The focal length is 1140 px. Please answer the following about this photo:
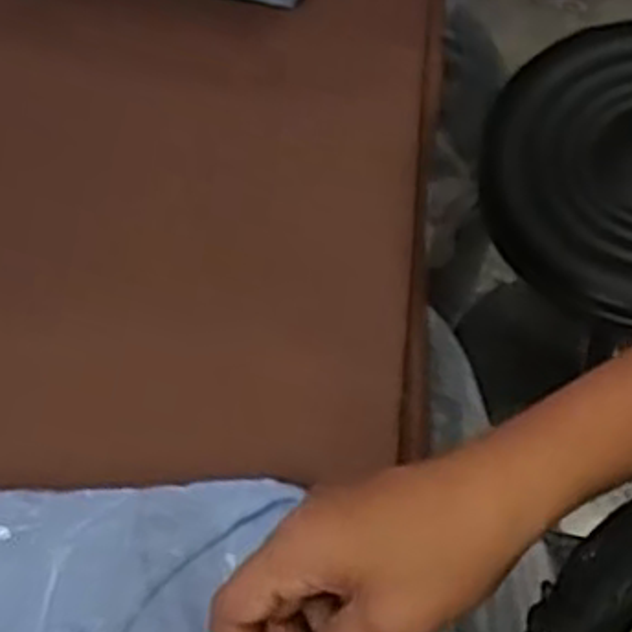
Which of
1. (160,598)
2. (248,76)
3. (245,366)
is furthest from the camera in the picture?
(248,76)

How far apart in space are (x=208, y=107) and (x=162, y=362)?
0.496 ft

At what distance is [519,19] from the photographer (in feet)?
5.418

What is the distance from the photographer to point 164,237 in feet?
1.863

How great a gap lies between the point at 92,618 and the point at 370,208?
0.234 meters

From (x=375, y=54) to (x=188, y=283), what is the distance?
0.165m

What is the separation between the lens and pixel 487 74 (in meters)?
1.299

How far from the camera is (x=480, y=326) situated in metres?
1.548

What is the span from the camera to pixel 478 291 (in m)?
1.417

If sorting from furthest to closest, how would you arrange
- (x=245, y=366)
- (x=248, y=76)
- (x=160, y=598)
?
(x=248, y=76) > (x=245, y=366) > (x=160, y=598)

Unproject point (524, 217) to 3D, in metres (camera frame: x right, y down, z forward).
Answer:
(0.181, -0.085, 0.979)

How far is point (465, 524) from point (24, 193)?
317 mm

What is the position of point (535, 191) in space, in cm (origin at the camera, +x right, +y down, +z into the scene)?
(19.2, -10.9, 98.7)

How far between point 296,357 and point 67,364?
0.104m

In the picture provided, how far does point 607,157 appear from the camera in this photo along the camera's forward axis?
993mm

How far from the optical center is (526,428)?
15.11 inches

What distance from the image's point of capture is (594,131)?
100.5cm

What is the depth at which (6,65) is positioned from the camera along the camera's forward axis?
24.60 inches

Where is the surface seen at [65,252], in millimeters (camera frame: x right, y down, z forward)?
(-120, -31, 571)

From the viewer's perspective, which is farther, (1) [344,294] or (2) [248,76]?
(2) [248,76]

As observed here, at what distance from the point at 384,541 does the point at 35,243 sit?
0.894 ft

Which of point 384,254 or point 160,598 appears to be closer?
point 160,598
